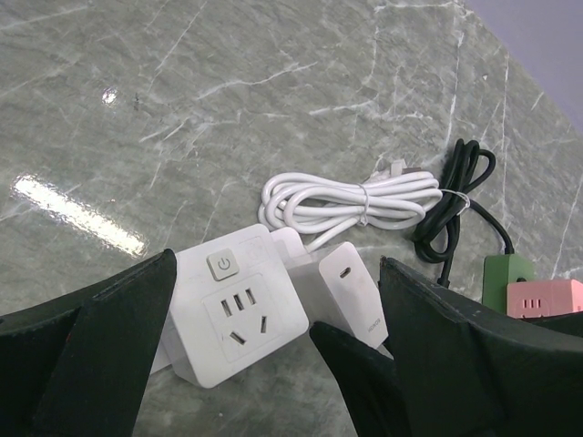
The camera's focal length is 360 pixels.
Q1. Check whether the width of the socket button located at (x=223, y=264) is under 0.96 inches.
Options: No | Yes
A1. Yes

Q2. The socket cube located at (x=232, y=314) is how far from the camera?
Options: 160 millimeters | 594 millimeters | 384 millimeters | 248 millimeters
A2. 160 millimeters

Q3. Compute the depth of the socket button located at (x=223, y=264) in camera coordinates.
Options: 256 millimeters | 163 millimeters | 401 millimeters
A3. 163 millimeters

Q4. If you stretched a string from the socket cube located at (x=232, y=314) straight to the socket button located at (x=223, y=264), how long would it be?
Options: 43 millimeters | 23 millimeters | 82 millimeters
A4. 23 millimeters

